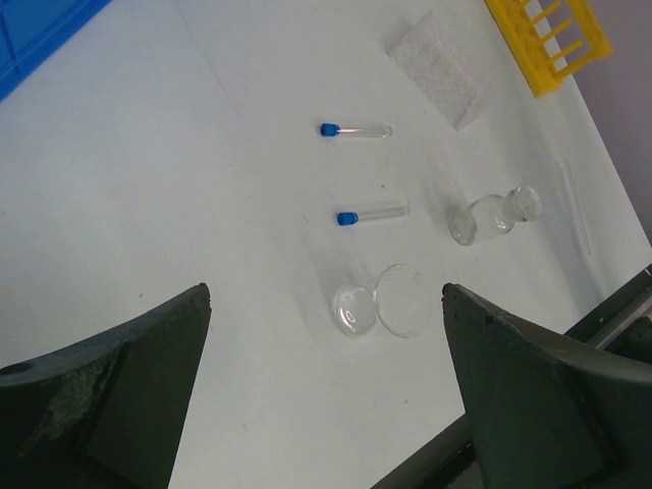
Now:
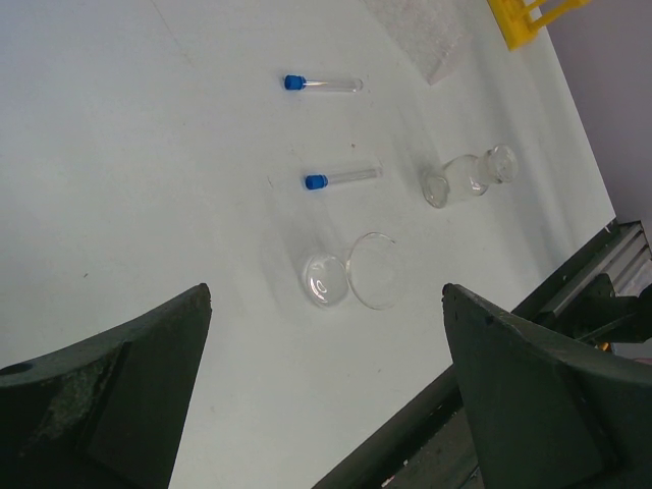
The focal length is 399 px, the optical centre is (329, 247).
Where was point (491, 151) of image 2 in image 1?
[514, 191]
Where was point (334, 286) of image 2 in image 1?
[363, 316]
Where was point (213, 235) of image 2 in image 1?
[252, 264]
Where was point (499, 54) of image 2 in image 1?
[525, 101]
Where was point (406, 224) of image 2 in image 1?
[434, 260]
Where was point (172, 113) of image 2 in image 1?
[221, 157]
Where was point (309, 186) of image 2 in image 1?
[340, 222]
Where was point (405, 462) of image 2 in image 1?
out of view
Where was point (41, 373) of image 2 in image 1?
on the gripper
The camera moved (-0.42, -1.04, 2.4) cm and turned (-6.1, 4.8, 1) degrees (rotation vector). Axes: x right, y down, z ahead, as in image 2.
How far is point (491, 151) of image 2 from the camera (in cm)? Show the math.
Match in image 1: (514, 191)
Lens distortion: small
With the camera's turn undone = (514, 191) rotated by (6.1, -4.8, -1) degrees = (477, 147)
Shift in x = 477 − 491 = -14 px
Pixels from centre = 477 − 329 = 148 px
Depth = (focal length × move right − pixels from centre × move ahead) / shift = (399 × (-0.42) − 148 × 2.4) / (-14) = (-167.58 − 355.2) / (-14) = -522.78 / (-14) = 37.3 cm
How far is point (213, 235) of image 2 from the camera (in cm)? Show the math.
Match in image 1: (252, 264)
Lens distortion: small
With the camera's turn undone = (252, 264) rotated by (6.1, -4.8, -1) degrees = (216, 223)
Shift in y = 223 − 235 = -12 px
Pixels from centre = 223 − 247 = -24 px
Depth = (focal length × move down − pixels from centre × move ahead) / shift = (399 × (-1.04) − (-24) × 2.4) / (-12) = (-414.96 − (-57.6)) / (-12) = -357.36 / (-12) = 29.8 cm
